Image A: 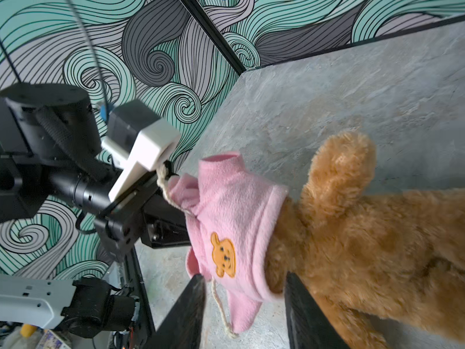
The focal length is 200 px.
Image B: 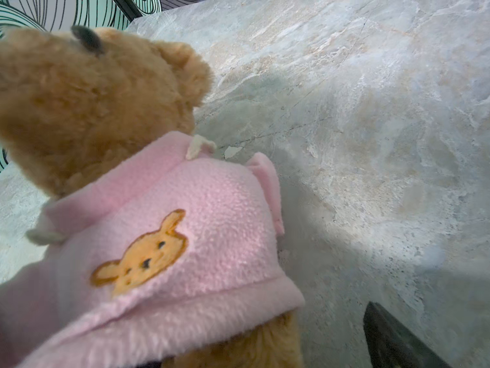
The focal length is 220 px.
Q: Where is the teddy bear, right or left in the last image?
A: left
